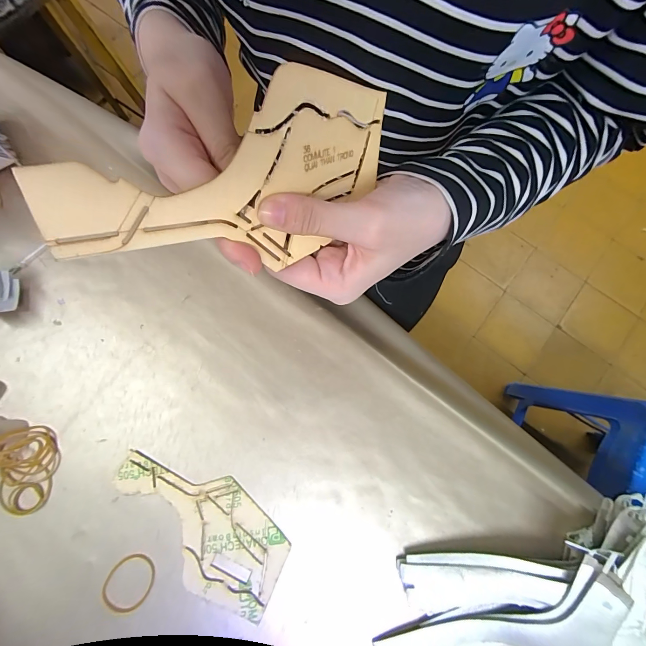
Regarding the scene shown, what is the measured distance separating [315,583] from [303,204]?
0.304m

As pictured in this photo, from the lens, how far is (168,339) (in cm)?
31.6

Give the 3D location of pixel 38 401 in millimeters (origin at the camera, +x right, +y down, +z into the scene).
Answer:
(-265, 73, 303)

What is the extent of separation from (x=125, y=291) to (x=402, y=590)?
374 mm

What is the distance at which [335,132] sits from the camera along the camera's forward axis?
17.0 cm

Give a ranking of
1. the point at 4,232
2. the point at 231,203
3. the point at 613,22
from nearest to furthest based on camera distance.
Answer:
the point at 231,203 → the point at 613,22 → the point at 4,232

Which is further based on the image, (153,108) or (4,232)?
(4,232)

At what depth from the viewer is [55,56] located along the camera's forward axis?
36.99 inches

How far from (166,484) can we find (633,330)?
4.438 ft

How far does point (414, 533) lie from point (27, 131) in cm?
56.8

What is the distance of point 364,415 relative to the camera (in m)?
0.303

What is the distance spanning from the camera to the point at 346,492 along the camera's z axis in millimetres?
291

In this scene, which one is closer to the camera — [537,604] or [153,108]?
[153,108]

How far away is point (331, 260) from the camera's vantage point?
7.28 inches

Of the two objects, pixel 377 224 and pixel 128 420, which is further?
pixel 128 420

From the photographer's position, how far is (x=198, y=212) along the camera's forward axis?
145mm

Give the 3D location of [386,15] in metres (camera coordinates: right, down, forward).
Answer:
(0.041, -0.196, 0.207)

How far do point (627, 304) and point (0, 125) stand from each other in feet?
4.780

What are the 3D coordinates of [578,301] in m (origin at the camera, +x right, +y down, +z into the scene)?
(0.831, -0.069, 1.057)

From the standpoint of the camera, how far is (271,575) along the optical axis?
27.6 cm

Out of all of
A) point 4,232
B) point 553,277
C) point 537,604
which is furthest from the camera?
point 553,277

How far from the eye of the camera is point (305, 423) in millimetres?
303

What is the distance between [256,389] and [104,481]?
153 mm
